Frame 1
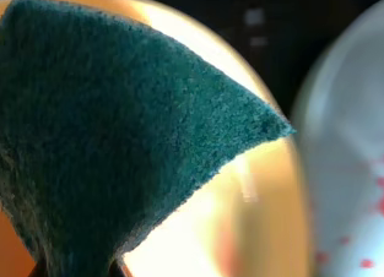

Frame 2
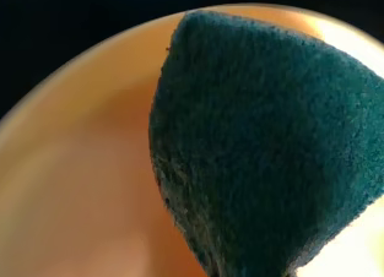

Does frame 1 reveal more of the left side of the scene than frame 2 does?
no
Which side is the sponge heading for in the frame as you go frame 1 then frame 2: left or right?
right
